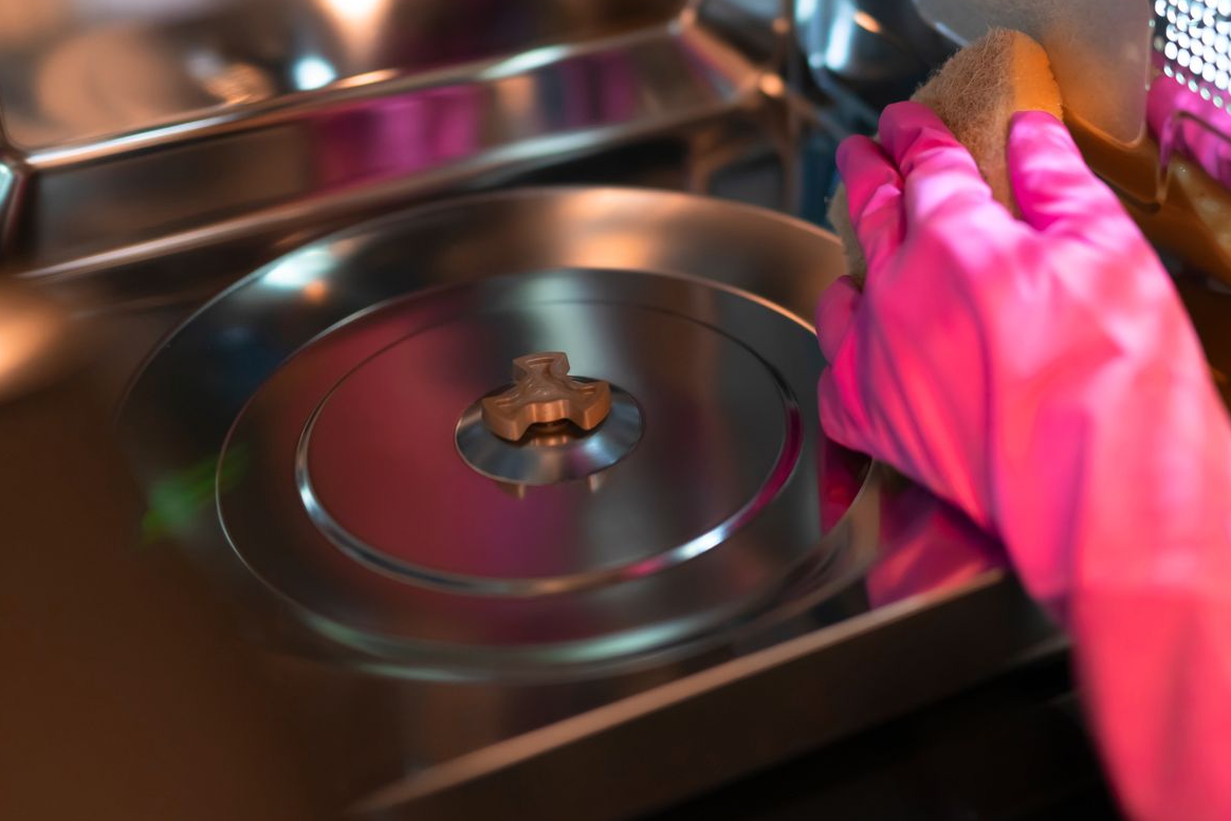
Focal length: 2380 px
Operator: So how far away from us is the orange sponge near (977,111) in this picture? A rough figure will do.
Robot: 80 cm.
